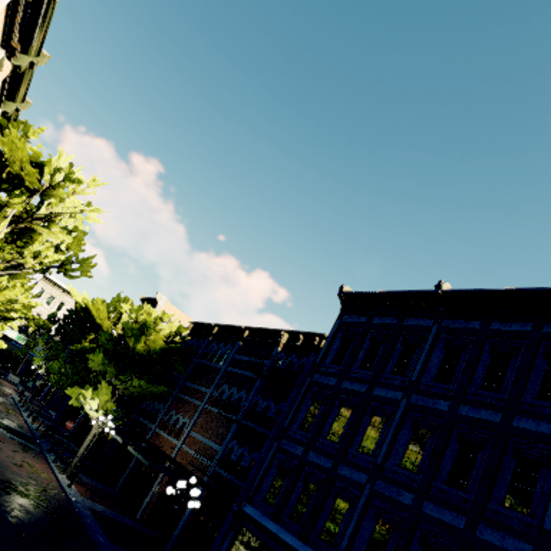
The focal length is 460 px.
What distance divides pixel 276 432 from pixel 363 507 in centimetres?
687

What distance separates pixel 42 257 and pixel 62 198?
231cm

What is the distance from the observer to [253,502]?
17467 millimetres

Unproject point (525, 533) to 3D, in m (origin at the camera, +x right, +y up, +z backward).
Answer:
(5.79, -6.03, -10.79)

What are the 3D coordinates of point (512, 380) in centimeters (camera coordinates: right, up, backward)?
(673, -305, -1338)

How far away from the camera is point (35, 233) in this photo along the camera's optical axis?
1804 centimetres

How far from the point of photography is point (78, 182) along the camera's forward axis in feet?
49.8

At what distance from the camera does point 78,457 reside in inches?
957

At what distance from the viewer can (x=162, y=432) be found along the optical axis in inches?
1077

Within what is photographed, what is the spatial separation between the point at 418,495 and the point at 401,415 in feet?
8.82

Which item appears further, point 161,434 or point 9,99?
point 161,434

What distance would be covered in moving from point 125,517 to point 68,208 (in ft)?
49.8

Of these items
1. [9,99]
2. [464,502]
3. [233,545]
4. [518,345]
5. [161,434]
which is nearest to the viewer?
[464,502]

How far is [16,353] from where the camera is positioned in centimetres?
5224

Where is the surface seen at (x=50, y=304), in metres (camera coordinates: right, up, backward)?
(-31.60, -4.26, -62.63)

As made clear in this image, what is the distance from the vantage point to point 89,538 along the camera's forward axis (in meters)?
16.4

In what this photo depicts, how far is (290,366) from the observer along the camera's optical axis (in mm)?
23153

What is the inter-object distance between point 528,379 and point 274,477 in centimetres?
967

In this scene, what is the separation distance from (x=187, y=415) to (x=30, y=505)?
1116 cm

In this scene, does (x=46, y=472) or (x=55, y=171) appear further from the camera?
(x=46, y=472)

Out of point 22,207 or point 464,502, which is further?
point 22,207

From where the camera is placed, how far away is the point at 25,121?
1654 centimetres

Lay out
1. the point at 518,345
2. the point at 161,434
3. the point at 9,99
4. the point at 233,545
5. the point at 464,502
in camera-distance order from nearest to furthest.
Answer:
the point at 464,502 < the point at 518,345 < the point at 233,545 < the point at 9,99 < the point at 161,434
